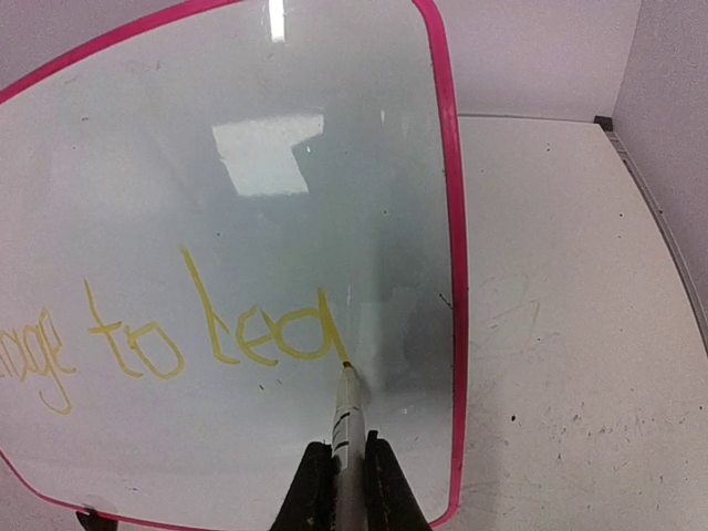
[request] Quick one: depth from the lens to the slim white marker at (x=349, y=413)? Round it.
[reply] It's roughly 4 in from the lens.
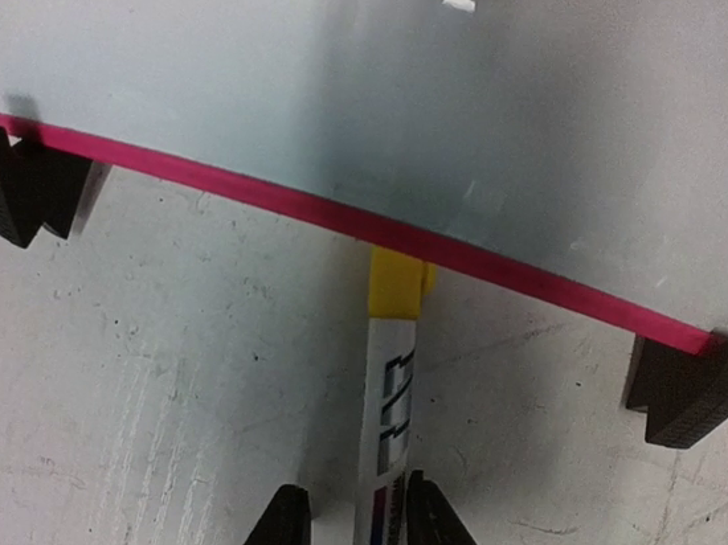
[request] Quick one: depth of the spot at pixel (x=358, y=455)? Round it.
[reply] It's roughly 4 in from the lens.
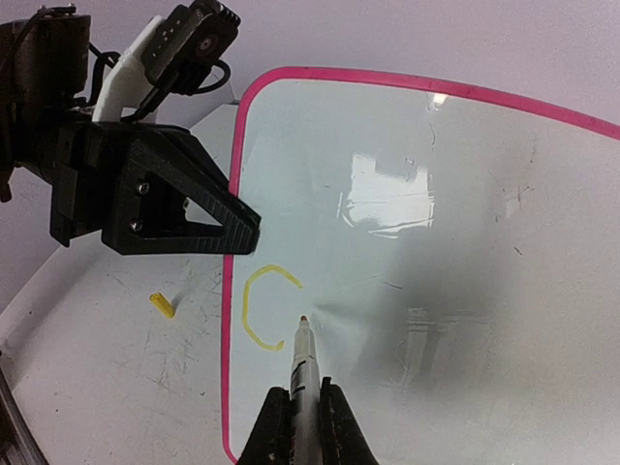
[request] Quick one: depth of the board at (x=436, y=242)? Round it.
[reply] It's roughly 5 in from the lens.
